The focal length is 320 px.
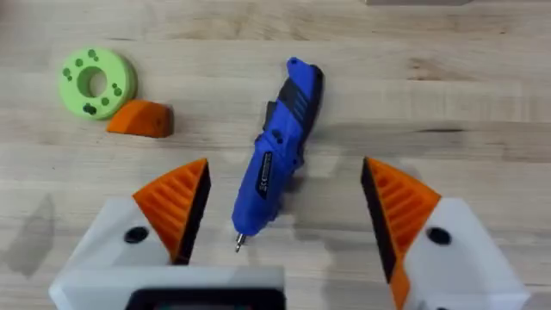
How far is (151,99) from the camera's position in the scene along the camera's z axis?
1.279ft

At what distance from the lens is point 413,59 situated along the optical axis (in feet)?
1.202

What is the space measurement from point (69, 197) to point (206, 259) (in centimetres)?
19.1

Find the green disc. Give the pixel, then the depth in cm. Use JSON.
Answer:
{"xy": [96, 82], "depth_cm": 39.4}

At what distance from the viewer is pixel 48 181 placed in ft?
1.310

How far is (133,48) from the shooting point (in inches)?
15.45

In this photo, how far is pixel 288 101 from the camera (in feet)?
1.121

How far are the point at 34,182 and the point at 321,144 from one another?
1.203 ft

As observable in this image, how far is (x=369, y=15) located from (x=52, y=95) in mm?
405

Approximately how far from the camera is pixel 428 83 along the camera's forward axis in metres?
0.365

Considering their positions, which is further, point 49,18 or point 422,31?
point 49,18

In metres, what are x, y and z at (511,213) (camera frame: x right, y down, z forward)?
(0.263, 0.072, 0.356)

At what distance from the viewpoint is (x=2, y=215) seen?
1.325ft

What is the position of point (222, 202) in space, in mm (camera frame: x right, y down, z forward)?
(-69, 64, 382)

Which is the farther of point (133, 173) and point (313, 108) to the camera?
point (133, 173)

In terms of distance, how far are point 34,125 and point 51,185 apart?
80 millimetres

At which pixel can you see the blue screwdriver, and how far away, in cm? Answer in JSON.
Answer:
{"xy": [280, 151], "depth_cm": 33.6}

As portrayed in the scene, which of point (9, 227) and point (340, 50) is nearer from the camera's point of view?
point (340, 50)

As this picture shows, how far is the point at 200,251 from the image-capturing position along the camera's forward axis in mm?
383
